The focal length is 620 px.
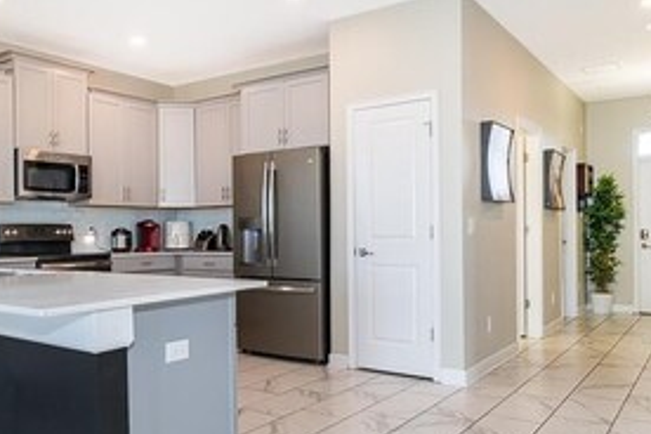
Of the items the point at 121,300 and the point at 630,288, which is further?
the point at 630,288

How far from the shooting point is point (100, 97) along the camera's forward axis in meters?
5.85

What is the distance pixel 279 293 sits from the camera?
17.4ft

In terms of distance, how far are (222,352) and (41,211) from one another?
387cm

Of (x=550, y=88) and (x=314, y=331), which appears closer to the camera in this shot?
(x=314, y=331)

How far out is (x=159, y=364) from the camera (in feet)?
6.93

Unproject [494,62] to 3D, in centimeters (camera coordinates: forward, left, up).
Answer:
(539, -131, 125)

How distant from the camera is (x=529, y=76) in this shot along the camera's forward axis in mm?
6413

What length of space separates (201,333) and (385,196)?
9.26 feet

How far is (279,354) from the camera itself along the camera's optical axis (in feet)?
17.5

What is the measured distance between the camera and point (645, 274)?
866 cm

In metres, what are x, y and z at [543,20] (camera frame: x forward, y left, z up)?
(5.45, -1.70, 1.59)

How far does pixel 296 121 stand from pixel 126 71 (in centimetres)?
207

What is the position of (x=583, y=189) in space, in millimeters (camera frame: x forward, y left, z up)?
(8475, -3141, 322)

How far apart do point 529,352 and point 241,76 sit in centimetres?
387

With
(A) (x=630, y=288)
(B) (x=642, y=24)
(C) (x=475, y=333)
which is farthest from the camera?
(A) (x=630, y=288)

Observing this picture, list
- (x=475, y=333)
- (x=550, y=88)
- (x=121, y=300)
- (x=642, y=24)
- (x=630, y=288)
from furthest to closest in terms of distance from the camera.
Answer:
(x=630, y=288)
(x=550, y=88)
(x=642, y=24)
(x=475, y=333)
(x=121, y=300)

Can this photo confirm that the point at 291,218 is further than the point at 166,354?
Yes

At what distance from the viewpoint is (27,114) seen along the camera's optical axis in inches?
197

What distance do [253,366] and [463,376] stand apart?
1.66 metres

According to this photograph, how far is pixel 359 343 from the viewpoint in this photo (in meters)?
5.04

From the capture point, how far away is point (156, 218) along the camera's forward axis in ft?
22.5

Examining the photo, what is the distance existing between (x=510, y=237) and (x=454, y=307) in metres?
1.45
